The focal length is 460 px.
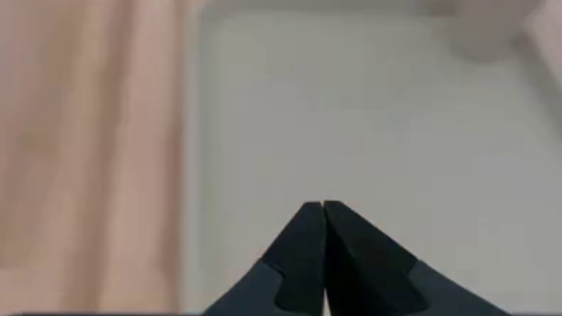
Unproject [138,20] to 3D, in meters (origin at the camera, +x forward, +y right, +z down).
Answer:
(0.428, -0.134, -0.130)

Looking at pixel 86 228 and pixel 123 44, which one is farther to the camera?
pixel 123 44

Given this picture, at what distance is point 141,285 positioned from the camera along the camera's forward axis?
296mm

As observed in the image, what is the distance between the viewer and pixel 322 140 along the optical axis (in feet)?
1.23

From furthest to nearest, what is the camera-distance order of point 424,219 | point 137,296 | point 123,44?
point 123,44, point 424,219, point 137,296

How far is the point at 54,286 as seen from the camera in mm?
289

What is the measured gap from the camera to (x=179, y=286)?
0.923ft

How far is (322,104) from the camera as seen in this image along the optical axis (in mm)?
396

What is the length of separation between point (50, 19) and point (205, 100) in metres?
0.17

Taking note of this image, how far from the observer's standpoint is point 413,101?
1.344ft

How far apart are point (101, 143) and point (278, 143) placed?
13.6cm

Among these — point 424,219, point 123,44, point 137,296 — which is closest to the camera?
point 137,296

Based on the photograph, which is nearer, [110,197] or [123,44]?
[110,197]

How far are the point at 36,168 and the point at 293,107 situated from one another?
20.4cm

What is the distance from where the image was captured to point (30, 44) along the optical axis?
0.40m

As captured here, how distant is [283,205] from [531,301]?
18.2 centimetres

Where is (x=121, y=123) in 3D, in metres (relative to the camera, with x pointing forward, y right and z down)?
(0.362, -0.126, -0.028)

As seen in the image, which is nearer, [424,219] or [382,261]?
[382,261]

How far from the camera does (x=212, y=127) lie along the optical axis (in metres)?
0.37

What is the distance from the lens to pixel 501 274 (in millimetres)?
329

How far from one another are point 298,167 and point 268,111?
5.8 cm

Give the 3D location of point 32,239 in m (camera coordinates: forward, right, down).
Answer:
(0.303, -0.165, 0.054)

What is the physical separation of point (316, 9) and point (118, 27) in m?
0.19
